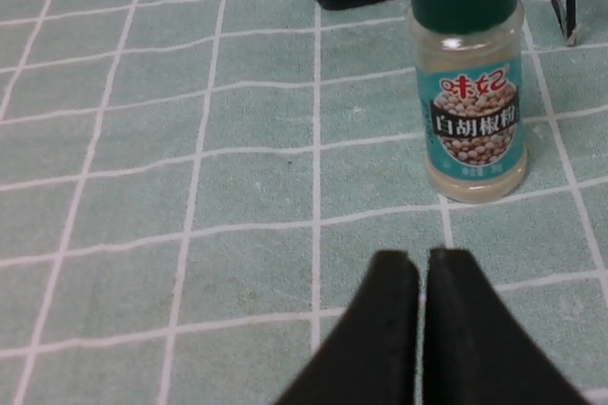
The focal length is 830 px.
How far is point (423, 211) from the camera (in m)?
0.305
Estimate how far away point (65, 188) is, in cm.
33.1
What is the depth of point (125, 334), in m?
0.278
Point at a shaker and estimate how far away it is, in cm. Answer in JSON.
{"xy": [467, 58], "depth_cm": 25.8}
